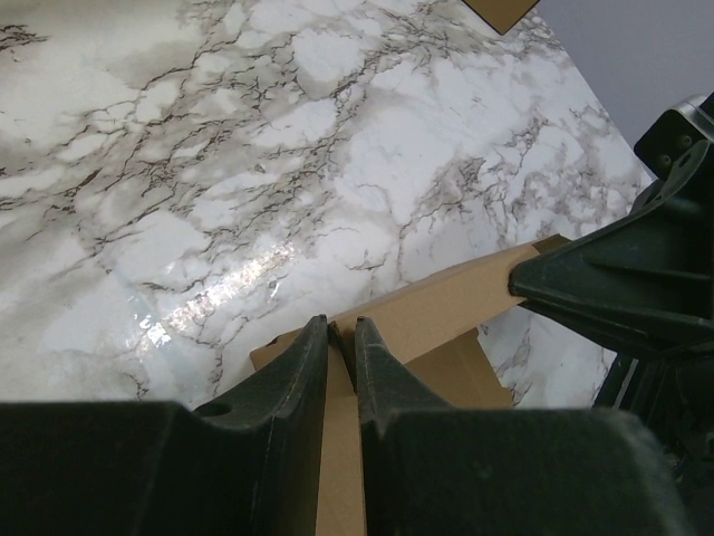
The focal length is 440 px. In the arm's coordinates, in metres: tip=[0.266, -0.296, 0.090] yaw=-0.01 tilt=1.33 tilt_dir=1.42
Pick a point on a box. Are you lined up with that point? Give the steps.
Box: at (427, 321)
Going straight down, the gripper lands at: (340, 328)
Offset right in the image ≈ 0.037 m
Offset up in the image ≈ 0.008 m
Image right, in the arm's axes = (cos(yaw), sin(yaw)) = (cos(-0.01), sin(-0.01)) = (1.000, -0.010)
Image up, in the arm's axes = (-sin(yaw), cos(yaw)) = (0.010, 1.000)
Move = offset right × image right + offset up × image up = 0.037 × (1.000, -0.010) + 0.008 × (0.010, 1.000) = (0.037, 0.008) m
New position = tip + move = (0.266, -0.296) + (0.037, 0.008) = (0.303, -0.288) m
Distance to move = √(0.037² + 0.008²) = 0.038 m
Lined up (within 0.02 m)? 0.038 ≥ 0.02, so no
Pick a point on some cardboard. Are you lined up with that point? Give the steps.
Cardboard: at (499, 21)
Going straight down, the gripper lands at: (340, 328)
Offset right in the image ≈ 0.216 m
Offset up in the image ≈ 0.385 m
Image right, in the arm's axes = (cos(yaw), sin(yaw)) = (cos(-0.01), sin(-0.01)) = (1.000, -0.010)
Image up, in the arm's axes = (-sin(yaw), cos(yaw)) = (0.010, 1.000)
Move = offset right × image right + offset up × image up = 0.216 × (1.000, -0.010) + 0.385 × (0.010, 1.000) = (0.220, 0.383) m
New position = tip + move = (0.266, -0.296) + (0.220, 0.383) = (0.486, 0.087) m
Distance to move = √(0.220² + 0.383²) = 0.442 m
Lined up (within 0.02 m)? 0.442 ≥ 0.02, so no
